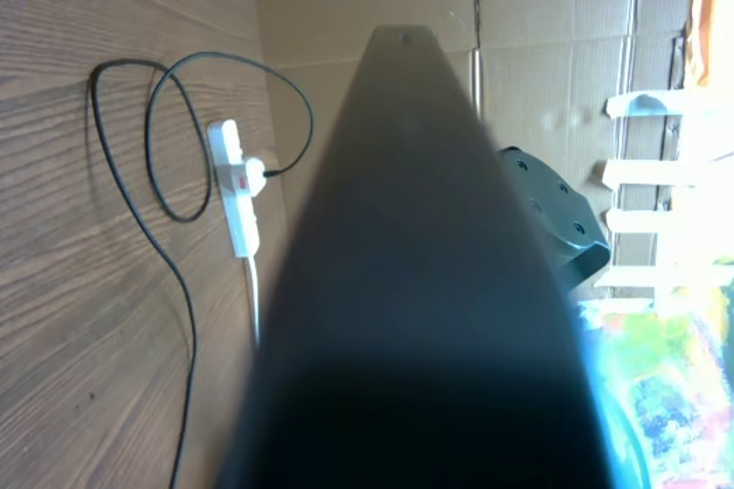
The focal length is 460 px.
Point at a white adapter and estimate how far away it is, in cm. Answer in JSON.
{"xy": [241, 173], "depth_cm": 64.6}
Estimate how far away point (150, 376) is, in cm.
44.8
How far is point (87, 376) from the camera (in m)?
0.36
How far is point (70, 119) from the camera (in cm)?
36.2
